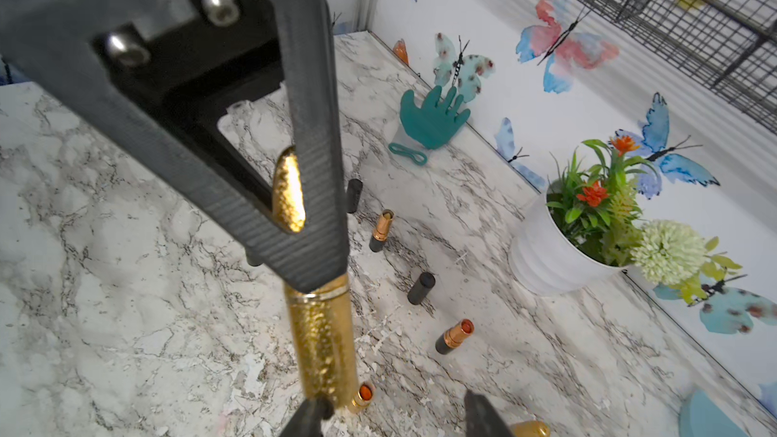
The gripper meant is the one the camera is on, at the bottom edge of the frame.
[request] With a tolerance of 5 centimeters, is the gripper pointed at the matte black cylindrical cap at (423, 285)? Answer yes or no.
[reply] no
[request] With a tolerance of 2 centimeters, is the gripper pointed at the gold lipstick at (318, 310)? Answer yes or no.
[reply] no
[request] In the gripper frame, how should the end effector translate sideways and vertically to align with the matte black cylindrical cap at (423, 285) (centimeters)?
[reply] 4.1 centimeters right, 12.5 centimeters down
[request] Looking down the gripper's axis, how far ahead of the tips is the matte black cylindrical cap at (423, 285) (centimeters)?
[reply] 24.2 centimeters
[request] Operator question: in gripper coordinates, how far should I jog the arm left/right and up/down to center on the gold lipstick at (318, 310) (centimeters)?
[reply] 1.9 centimeters left, 3.0 centimeters up
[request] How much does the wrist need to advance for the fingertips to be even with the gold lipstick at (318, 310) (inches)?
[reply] 0.3 inches
